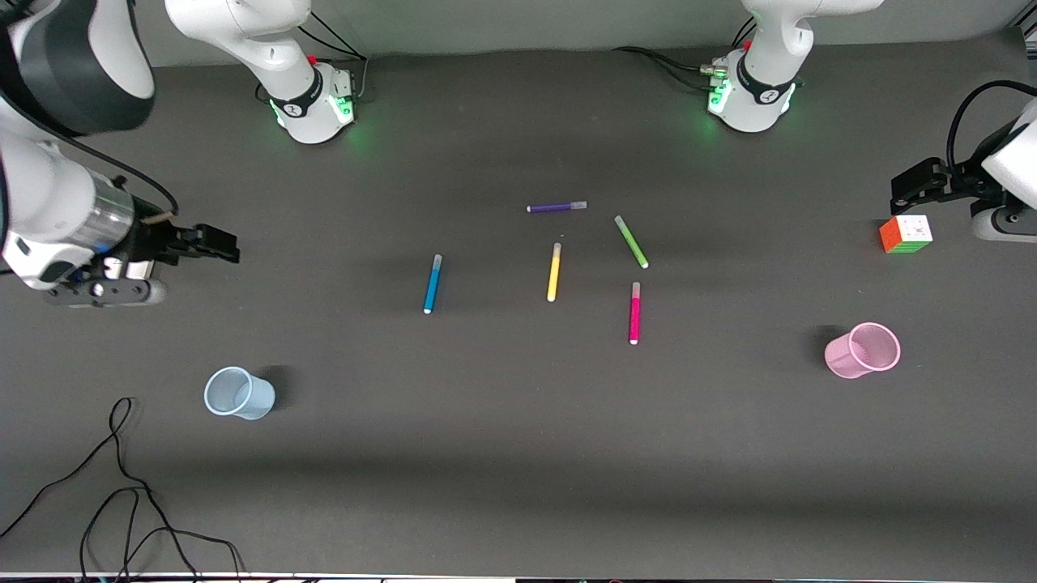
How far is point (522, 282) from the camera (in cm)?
112.4
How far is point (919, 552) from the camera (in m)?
0.908
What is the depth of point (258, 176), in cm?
124.3
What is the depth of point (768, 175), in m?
1.180
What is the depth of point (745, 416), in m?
1.002
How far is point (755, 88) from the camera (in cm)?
111.7
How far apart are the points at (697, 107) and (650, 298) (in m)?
0.502
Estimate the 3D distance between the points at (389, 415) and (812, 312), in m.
0.871
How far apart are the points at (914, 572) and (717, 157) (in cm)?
87.1
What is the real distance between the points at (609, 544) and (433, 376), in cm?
45.1
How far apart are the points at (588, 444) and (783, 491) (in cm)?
35.6
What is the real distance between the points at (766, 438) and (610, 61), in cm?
93.5
